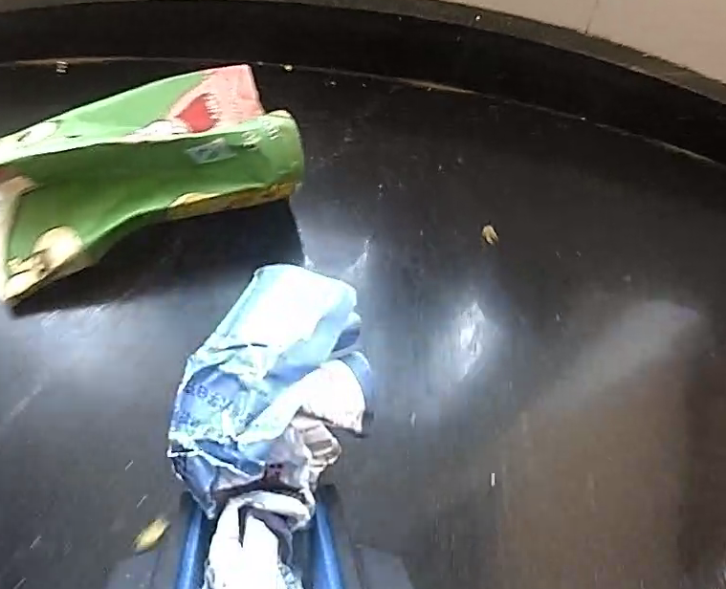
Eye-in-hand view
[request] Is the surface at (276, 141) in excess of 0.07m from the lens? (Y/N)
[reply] Y
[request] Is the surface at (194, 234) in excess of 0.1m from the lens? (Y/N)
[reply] Y
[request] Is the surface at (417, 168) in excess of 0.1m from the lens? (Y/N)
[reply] Y
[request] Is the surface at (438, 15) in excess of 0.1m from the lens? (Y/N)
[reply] Y
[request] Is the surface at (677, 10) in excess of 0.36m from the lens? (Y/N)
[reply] N
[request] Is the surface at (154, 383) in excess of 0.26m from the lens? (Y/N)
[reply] N
